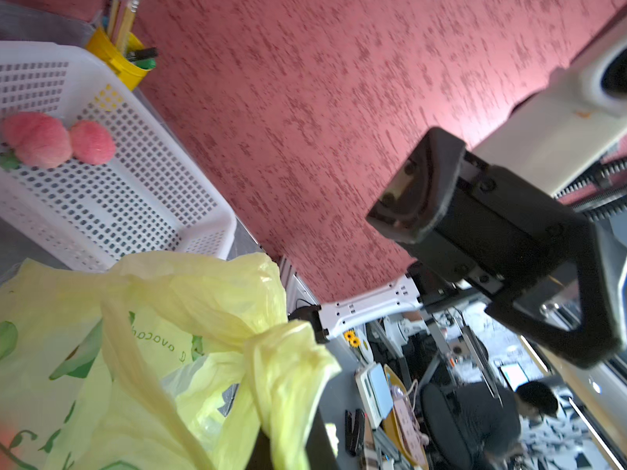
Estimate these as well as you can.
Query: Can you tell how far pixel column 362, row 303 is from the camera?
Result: ~519 millimeters
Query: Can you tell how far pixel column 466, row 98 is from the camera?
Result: ~647 millimeters
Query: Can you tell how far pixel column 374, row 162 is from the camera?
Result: ~722 millimeters
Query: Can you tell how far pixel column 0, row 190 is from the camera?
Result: ~243 millimeters
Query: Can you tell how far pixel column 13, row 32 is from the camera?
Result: ~390 millimeters
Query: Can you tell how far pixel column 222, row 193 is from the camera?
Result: ~787 millimeters
